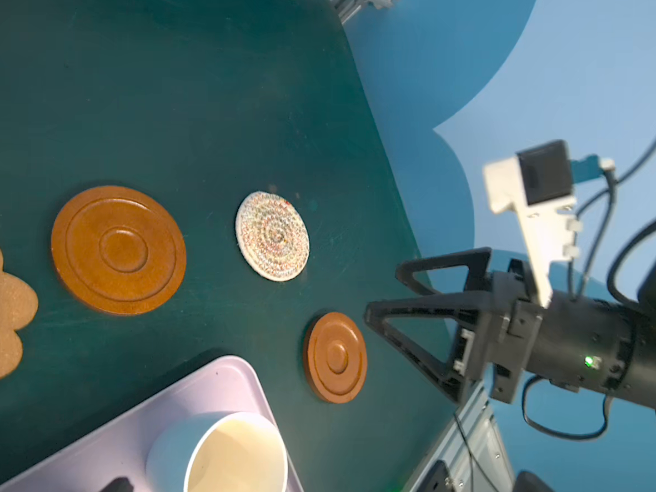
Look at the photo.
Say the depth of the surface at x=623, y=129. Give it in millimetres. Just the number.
521
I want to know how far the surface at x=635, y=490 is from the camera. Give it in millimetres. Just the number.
621
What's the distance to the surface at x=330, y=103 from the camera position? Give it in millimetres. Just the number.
597
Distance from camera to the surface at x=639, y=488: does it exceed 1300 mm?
No.
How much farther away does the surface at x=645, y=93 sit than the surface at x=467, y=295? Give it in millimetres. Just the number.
268
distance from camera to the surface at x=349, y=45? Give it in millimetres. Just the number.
677
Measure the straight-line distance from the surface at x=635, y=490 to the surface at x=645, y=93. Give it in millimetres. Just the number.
601
